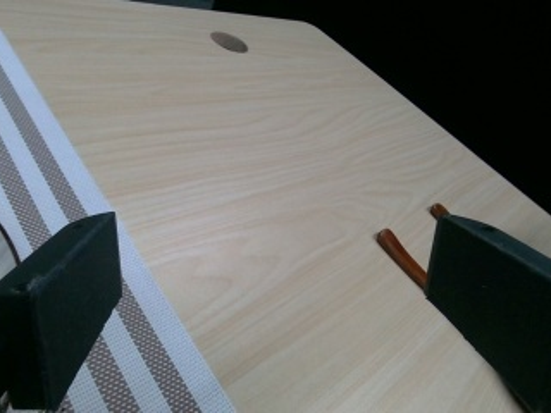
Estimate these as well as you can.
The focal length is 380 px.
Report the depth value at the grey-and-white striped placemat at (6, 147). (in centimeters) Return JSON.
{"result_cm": 21.4}
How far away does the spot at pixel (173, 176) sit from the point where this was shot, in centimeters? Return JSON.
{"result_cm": 26.1}
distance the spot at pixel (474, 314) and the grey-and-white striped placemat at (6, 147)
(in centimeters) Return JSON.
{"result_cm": 25.2}
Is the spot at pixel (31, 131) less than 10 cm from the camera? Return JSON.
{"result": false}
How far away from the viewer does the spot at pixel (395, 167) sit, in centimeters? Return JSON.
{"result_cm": 41.2}
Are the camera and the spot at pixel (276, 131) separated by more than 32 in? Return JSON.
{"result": false}
